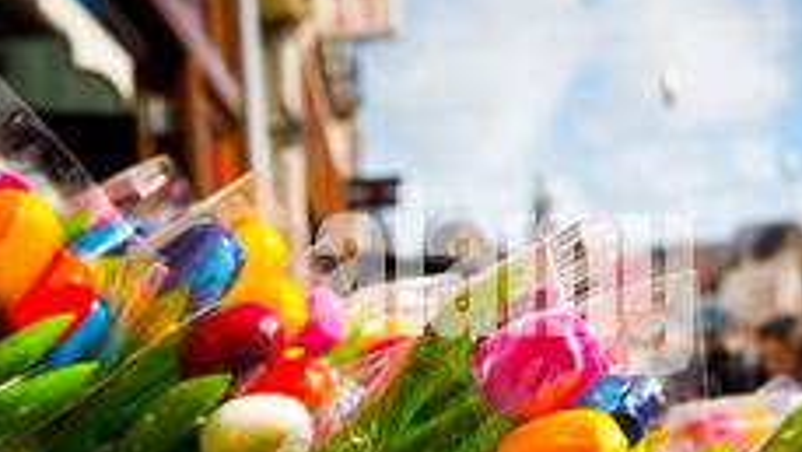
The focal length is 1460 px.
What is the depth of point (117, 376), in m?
0.711
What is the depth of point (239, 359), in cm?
71.0
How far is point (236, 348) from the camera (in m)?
0.708
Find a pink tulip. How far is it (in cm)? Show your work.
Position in the image: (537, 362)
Opposite edges: (478, 383), (597, 341)
Size in pixels = √((597 - 478)² + (383 - 341)²) = 126 px
True size ≈ 5.6 cm
Depth = focal length × true size / size in pixels = 1460 × 5.6 / 126 = 64.9 cm
